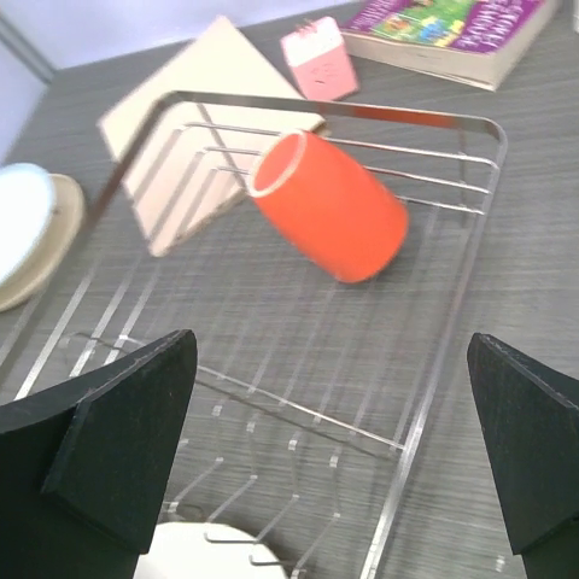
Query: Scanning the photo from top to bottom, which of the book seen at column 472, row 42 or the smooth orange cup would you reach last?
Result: the smooth orange cup
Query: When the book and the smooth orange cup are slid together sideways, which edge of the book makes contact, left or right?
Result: left
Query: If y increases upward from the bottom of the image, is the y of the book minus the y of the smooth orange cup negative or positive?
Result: positive
